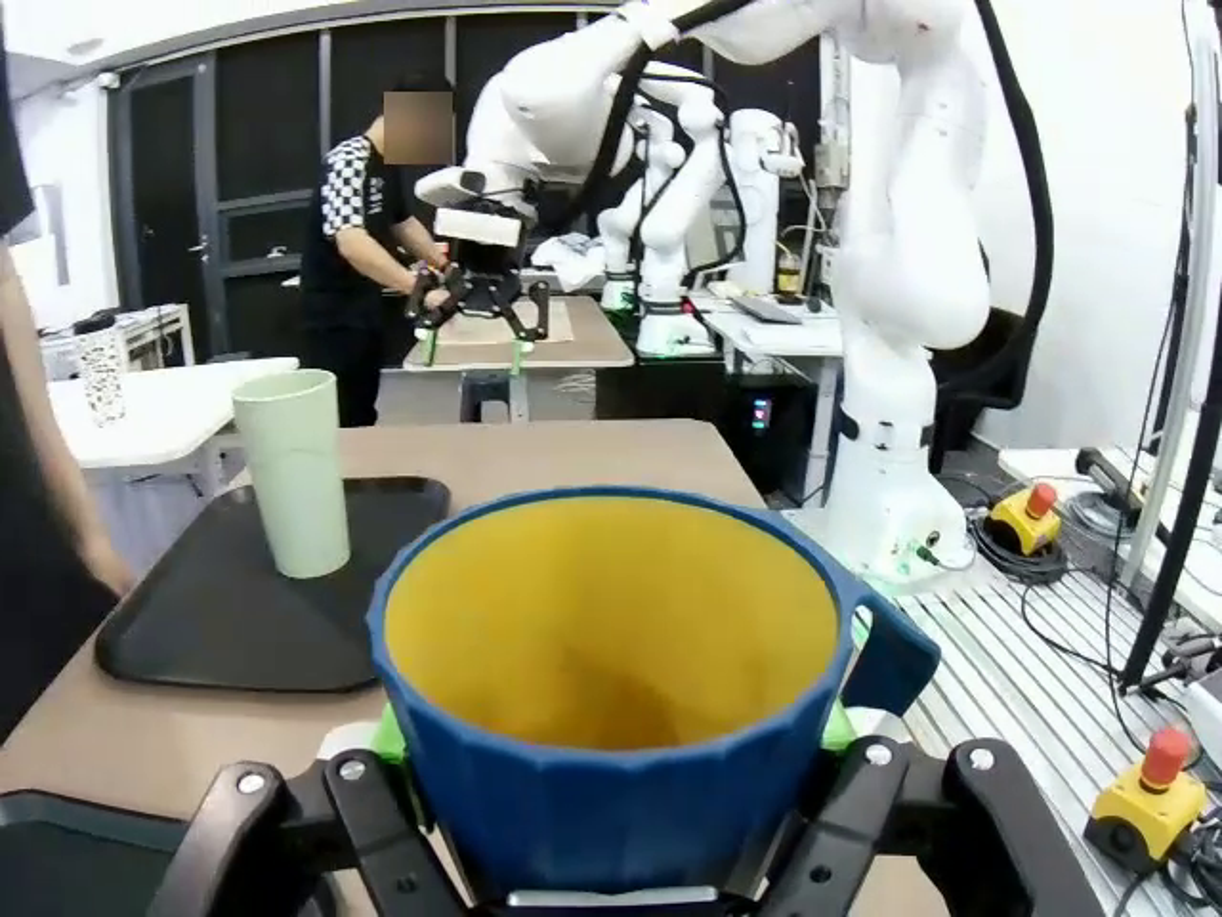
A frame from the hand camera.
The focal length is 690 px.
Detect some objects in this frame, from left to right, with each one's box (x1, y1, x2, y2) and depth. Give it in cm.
white patterned cup: [74, 317, 128, 426]; 89.8 cm
black tray: [95, 478, 449, 692]; 47.8 cm
light green cup: [233, 369, 349, 579]; 48.1 cm
white table: [693, 296, 844, 502]; 182.9 cm
white table: [871, 558, 1193, 917]; 62.0 cm
white table: [999, 447, 1222, 629]; 64.5 cm

